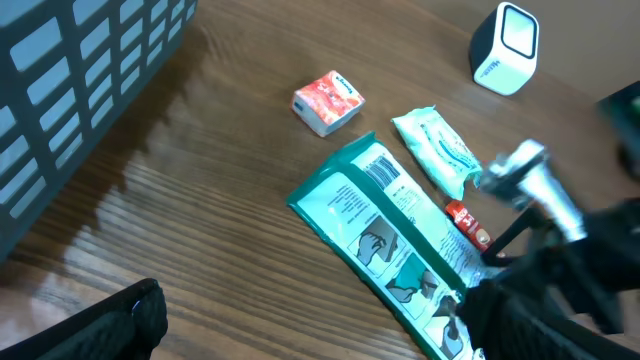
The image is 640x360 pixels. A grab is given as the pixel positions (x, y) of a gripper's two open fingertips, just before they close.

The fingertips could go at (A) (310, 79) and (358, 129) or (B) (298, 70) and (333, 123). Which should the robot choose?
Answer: A

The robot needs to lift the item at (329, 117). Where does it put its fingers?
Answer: [[307, 82], [345, 136]]

